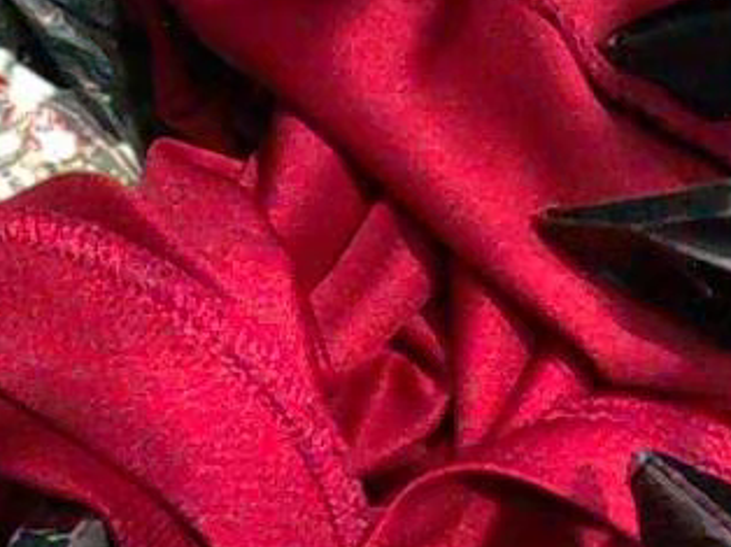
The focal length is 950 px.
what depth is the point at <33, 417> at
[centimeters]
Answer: Approximately 9.3 cm
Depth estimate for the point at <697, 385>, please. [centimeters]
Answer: Approximately 14.9 cm
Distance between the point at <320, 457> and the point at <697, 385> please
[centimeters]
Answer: Approximately 6.9 cm
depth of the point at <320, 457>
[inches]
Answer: Approximately 4.3 in
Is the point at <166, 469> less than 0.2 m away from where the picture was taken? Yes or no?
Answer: Yes
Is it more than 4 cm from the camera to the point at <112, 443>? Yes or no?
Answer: Yes
